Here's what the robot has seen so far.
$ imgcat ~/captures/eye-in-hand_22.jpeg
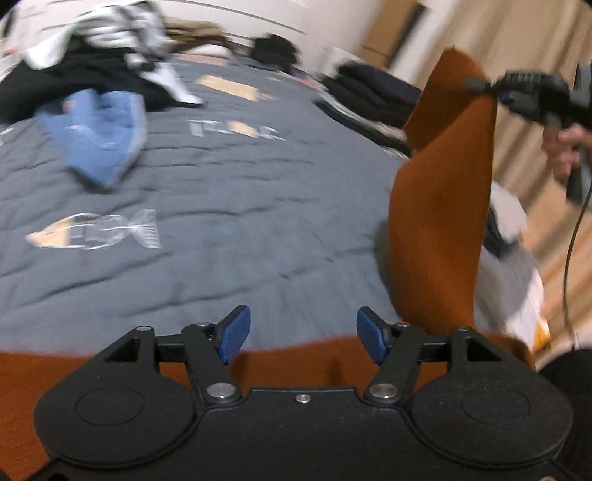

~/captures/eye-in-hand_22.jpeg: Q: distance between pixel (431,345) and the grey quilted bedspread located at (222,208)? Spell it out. twenty-seven centimetres
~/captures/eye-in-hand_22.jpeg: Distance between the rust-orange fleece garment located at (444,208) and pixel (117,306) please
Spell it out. thirty centimetres
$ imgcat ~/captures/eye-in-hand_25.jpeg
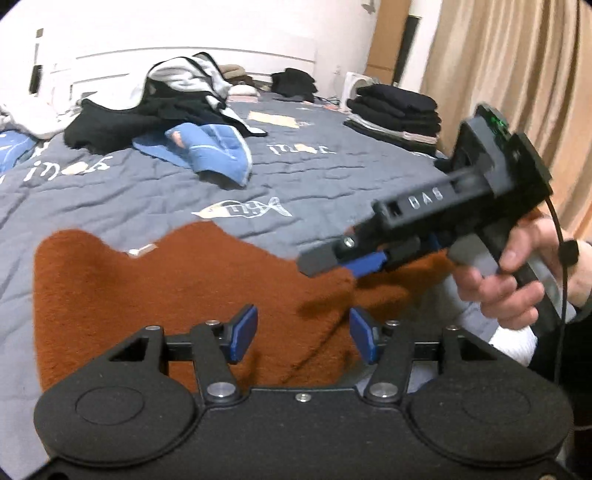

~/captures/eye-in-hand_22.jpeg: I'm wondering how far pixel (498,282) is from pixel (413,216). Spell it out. thirty-six centimetres
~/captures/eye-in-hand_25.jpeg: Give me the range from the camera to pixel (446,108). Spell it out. one hundred fifty-nine centimetres
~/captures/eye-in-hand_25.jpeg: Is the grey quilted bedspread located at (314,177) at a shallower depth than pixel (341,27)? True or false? true
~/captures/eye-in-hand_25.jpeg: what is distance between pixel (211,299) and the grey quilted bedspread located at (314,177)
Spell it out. thirty-eight centimetres
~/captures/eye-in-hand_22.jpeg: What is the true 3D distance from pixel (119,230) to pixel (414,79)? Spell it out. two hundred three centimetres
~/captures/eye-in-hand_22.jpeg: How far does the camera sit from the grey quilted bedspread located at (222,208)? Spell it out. thirty-one centimetres
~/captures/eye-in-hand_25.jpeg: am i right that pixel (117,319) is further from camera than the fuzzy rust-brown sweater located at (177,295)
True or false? false
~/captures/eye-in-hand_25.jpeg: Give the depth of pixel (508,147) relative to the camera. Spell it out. fourteen centimetres
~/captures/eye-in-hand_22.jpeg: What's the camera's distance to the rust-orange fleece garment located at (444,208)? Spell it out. twenty-five centimetres
